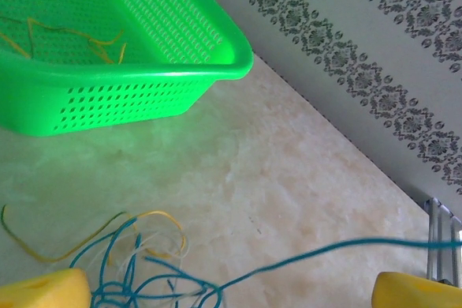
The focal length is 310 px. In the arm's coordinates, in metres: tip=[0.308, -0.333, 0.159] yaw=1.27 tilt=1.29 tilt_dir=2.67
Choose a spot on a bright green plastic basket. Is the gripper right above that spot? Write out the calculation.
Bright green plastic basket: pixel (184, 46)
Where the gripper would land: below the picture
Offset right in the picture ~ -0.017 m
Offset up in the picture ~ 0.324 m
Picture right, in the arm's axes = (cos(yaw), sin(yaw)) = (cos(1.27), sin(1.27)) = (0.296, 0.955)
Picture up, in the arm's axes = (-sin(yaw), cos(yaw)) = (-0.955, 0.296)
Move = offset right * picture right + offset up * picture up = -0.017 * (0.296, 0.955) + 0.324 * (-0.955, 0.296) = (-0.314, 0.080) m
New position = tip + move = (0.308, -0.333) + (-0.314, 0.080) = (-0.006, -0.253) m
Length of the move = sqrt((-0.314)**2 + 0.080**2) = 0.324 m
Lined up (within 0.02 m)? 0.324 >= 0.02, so no
